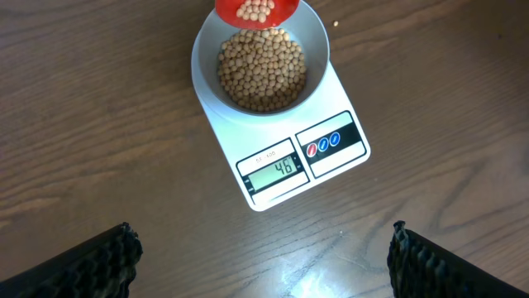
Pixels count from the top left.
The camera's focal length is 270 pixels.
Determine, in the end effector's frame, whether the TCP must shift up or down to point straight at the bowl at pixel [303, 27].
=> Up.
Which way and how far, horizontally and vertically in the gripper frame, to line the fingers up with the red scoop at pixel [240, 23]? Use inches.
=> Left 0.8 in and up 2.7 in.
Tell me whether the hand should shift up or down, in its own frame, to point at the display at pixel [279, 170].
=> Down.
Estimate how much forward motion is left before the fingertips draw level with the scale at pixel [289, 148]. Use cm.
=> Roughly 19.8 cm.
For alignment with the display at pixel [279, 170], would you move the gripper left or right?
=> Right.
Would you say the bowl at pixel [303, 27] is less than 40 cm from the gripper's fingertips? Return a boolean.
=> True
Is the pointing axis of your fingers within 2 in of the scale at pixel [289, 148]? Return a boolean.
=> False
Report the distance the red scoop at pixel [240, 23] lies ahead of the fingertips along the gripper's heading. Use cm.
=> Roughly 16.8 cm.
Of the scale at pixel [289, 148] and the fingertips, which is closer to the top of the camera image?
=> The scale at pixel [289, 148].
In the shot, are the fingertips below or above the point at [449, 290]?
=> Above.
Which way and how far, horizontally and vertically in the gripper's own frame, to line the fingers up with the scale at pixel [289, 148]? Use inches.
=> Right 1.0 in and down 2.3 in.
